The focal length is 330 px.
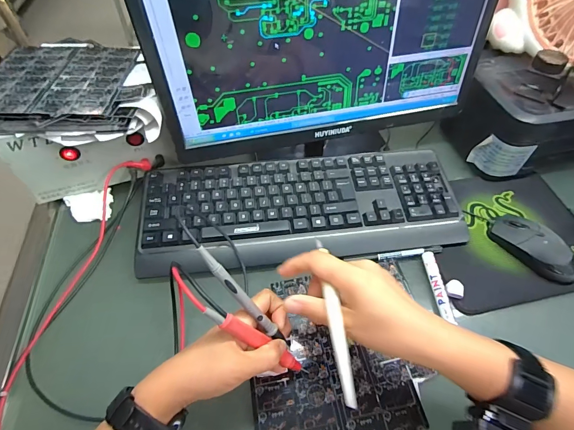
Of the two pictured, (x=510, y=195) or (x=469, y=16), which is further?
(x=510, y=195)

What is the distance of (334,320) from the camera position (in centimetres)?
26.8

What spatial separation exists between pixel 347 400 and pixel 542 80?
51.9 centimetres

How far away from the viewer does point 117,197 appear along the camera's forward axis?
51.3 centimetres

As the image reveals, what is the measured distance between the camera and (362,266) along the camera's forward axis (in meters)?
0.285

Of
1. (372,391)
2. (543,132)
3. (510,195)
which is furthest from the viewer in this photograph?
(510,195)

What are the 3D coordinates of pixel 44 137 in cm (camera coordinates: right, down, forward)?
(-28.8, -9.2, 41.6)

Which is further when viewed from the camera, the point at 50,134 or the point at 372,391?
the point at 50,134

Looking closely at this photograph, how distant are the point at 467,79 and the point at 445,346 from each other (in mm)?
410

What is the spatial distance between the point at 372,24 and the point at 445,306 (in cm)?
35.2

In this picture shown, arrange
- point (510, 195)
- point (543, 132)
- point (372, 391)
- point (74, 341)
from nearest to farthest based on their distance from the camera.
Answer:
point (372, 391)
point (74, 341)
point (543, 132)
point (510, 195)

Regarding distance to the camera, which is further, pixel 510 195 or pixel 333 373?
pixel 510 195

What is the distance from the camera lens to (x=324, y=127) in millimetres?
488

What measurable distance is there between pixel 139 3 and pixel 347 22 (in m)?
0.226

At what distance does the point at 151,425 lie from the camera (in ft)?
0.891

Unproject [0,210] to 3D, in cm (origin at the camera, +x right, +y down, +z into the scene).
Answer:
(-117.6, -1.9, 144.4)

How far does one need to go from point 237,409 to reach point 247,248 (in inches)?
7.05

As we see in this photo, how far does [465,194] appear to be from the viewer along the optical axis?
1.682 feet

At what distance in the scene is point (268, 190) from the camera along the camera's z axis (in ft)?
1.539

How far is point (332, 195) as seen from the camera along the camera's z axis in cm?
46.6

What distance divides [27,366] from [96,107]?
28.5 centimetres

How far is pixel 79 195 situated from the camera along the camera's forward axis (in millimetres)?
504

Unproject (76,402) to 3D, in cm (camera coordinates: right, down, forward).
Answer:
(-22.9, 20.5, 37.5)
